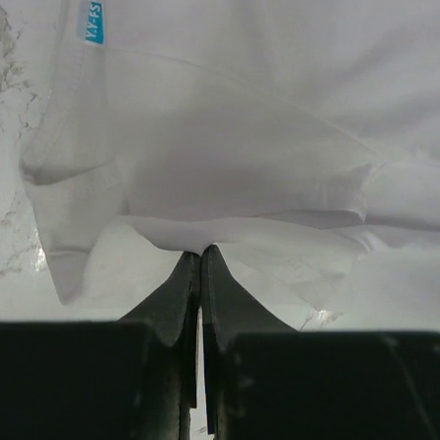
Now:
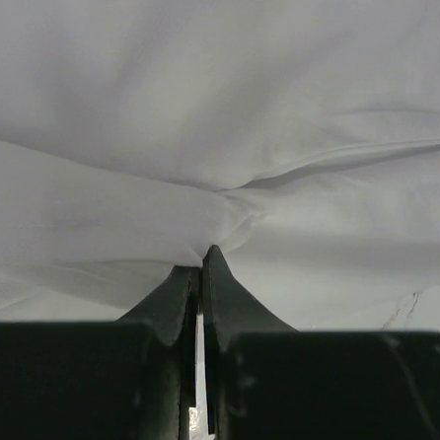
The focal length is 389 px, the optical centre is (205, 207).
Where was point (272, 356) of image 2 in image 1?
on the gripper
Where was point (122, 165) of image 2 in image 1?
[353, 126]
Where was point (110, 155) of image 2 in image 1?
[350, 117]
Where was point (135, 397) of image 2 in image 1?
on the gripper
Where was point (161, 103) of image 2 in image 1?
[389, 98]
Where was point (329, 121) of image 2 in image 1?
out of view
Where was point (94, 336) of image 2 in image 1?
on the gripper
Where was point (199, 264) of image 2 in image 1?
on the gripper
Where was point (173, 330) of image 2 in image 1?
on the gripper
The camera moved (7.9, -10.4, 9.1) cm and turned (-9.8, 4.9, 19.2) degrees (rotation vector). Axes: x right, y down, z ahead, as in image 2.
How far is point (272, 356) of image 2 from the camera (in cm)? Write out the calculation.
Match in image 1: it moves with the camera, so can't triangulate
Depth by eye ~ 3.2 cm
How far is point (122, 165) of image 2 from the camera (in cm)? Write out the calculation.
Match in image 1: (353, 126)
Lens distortion: small
Corrected for the turn = (353, 126) rotated by (9.8, -4.9, -19.2) degrees = (277, 16)
Parallax in x = 277 - 122 = 155 px
Pixels from centre = 277 - 205 = 72 px
Depth = (focal length * move right - pixels from centre * move ahead) / parallax = (389 * 7.9 - 72 * 9.1) / 155 = (3073.1 - 655.2) / 155 = 2417.9 / 155 = 15.6 cm
